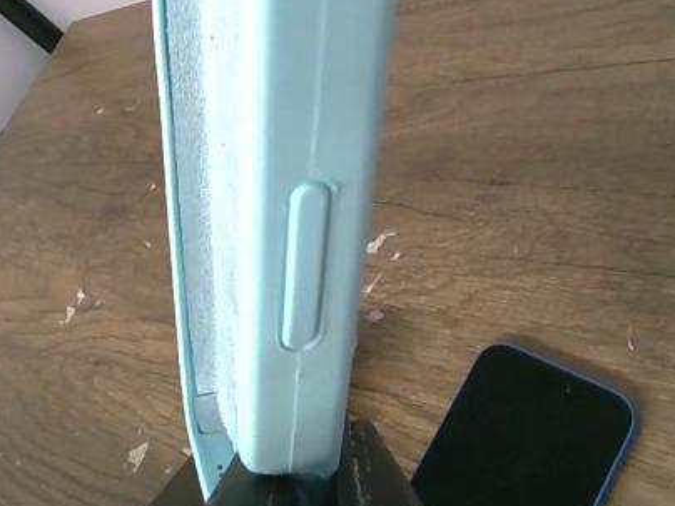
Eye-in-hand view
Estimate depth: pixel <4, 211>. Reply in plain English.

Pixel <4, 211> lies at roughly 673 mm from the camera.

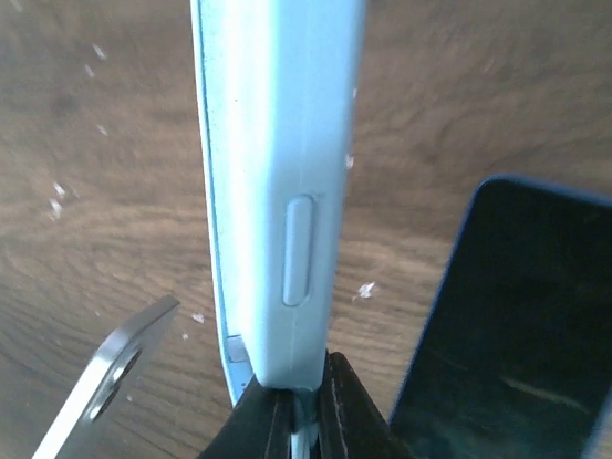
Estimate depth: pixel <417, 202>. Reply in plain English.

Pixel <417, 202> lies at roughly 208 mm from the camera.

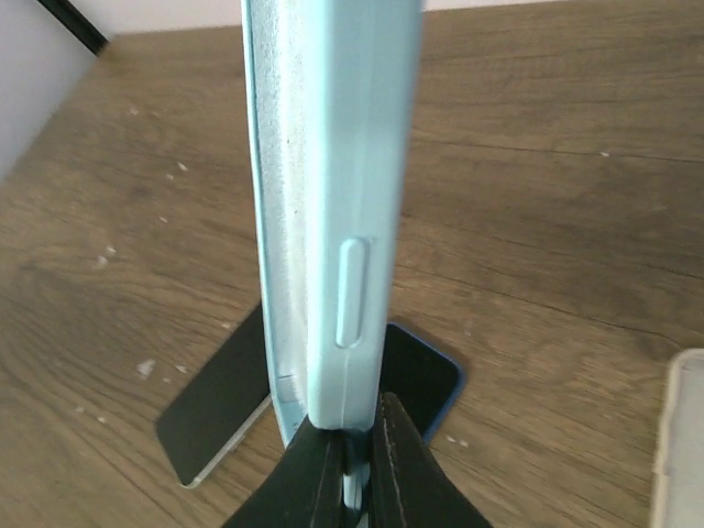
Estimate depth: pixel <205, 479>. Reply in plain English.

Pixel <205, 479> lies at roughly 316 mm from the camera.

